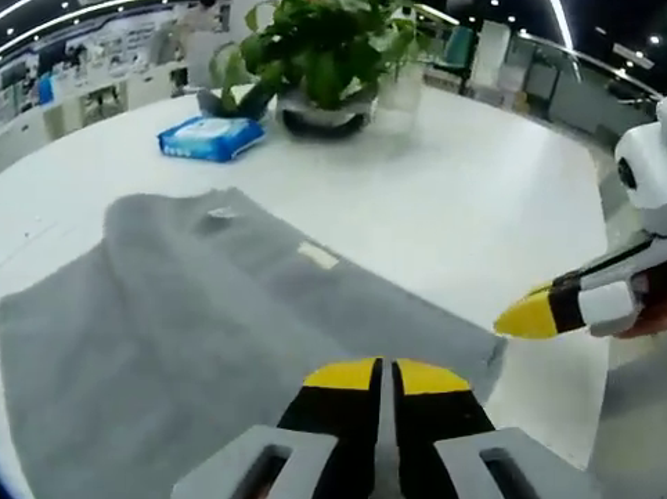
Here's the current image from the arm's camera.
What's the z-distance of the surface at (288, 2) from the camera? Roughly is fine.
~35cm
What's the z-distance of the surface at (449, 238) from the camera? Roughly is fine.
~30cm
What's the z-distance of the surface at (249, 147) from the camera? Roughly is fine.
~46cm
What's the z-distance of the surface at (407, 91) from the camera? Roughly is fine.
~46cm
